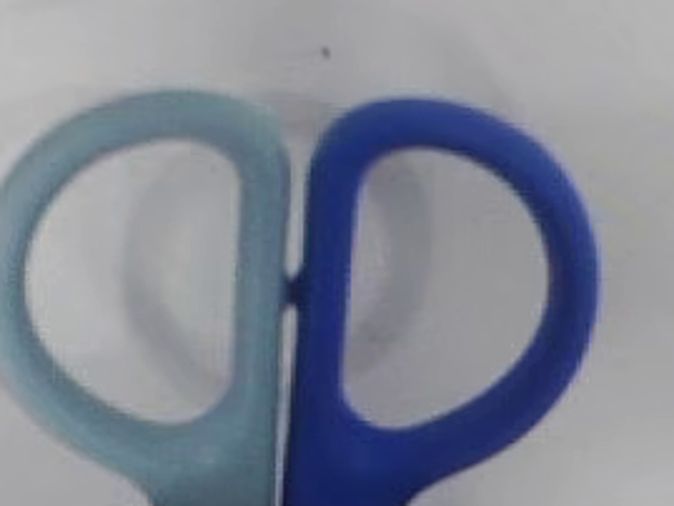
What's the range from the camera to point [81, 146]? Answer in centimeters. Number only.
12.0
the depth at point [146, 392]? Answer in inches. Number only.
5.4
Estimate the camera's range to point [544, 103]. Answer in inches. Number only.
5.1
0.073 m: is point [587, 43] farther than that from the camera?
yep
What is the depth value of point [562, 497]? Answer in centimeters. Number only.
14.5
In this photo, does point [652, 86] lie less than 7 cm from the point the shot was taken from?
nope
